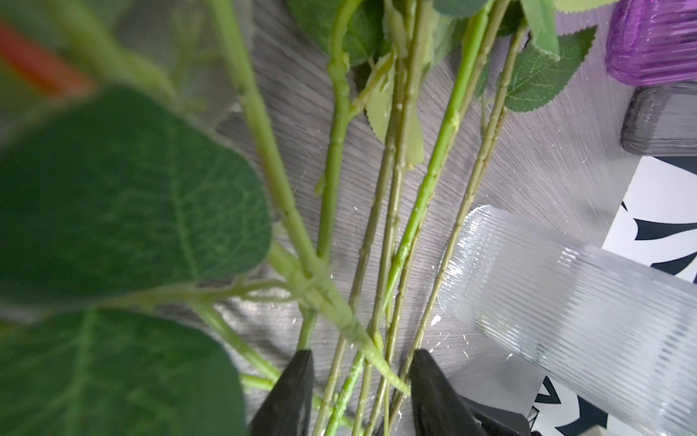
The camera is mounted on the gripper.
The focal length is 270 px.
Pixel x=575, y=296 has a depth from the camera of 14 cm.
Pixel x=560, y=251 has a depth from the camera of 16 cm.
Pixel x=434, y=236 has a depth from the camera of 18 cm.
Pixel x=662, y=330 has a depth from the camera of 12 cm.
